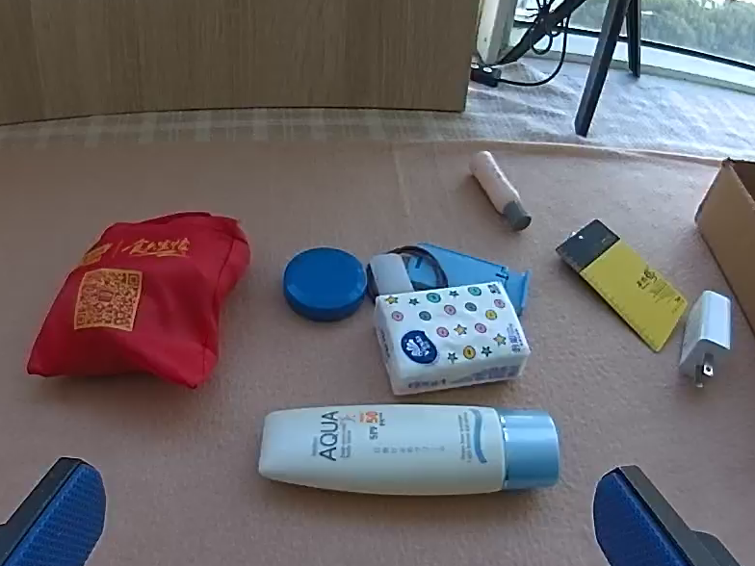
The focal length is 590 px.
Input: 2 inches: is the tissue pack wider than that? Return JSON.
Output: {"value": true}
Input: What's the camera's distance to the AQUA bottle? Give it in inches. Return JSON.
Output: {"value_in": 10.5}
